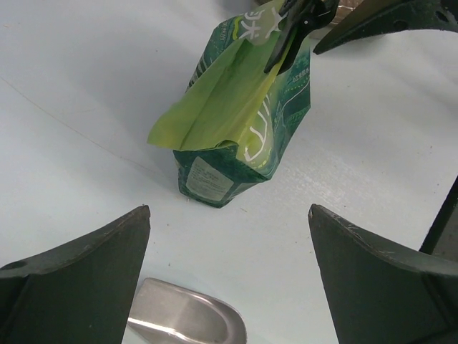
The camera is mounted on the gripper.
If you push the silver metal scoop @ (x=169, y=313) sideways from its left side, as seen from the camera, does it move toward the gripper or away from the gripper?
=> toward the gripper
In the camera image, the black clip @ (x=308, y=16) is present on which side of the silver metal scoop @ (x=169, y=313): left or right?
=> right
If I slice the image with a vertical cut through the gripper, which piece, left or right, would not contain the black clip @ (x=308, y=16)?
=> left
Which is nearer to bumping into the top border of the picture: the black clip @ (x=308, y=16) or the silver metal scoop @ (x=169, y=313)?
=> the black clip
